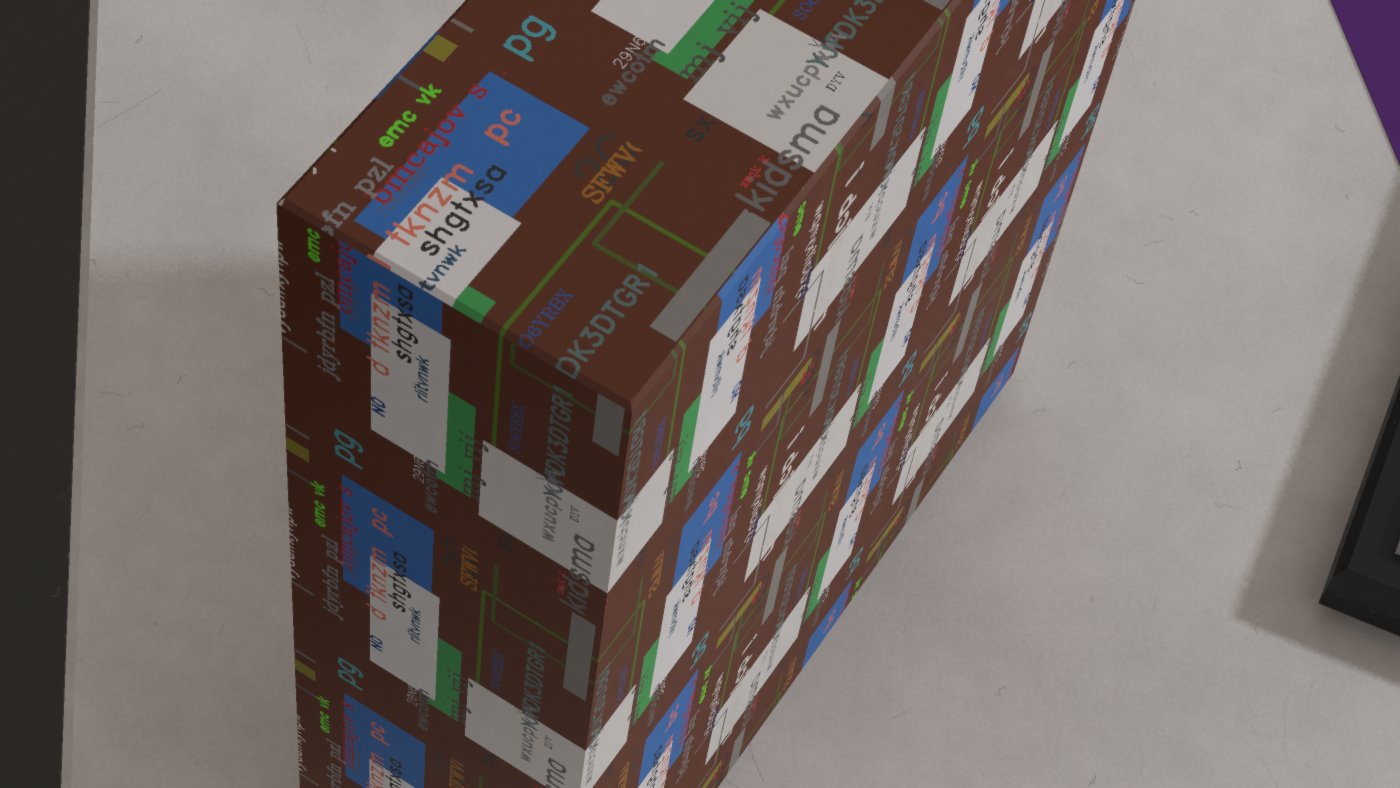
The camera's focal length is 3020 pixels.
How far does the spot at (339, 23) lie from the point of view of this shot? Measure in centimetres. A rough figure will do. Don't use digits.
sixty-five centimetres

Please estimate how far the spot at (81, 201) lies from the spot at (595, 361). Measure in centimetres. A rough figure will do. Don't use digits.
one hundred ten centimetres

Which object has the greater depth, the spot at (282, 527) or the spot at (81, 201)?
the spot at (81, 201)

